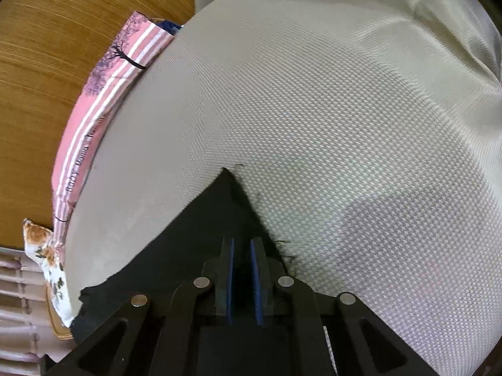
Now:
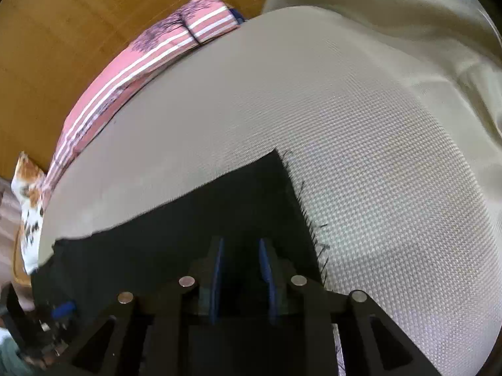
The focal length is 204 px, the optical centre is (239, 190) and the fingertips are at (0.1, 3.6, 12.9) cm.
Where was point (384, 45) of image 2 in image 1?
[326, 5]
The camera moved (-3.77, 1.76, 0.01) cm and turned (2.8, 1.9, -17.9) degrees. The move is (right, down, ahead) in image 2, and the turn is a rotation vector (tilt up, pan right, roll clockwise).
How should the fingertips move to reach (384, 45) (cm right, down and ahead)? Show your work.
Match in image 1: (326, 5)
Lens distortion: too large to triangulate
Estimated depth ≈ 14.7 cm
Right of the camera ≈ 17.2 cm
Down from the camera ≈ -17.2 cm
Offset = (right, down, depth) - fingertips = (17.2, -17.2, 14.7) - (0.1, 3.6, 12.9) = (17.1, -20.8, 1.8) cm
Between the fingers? no
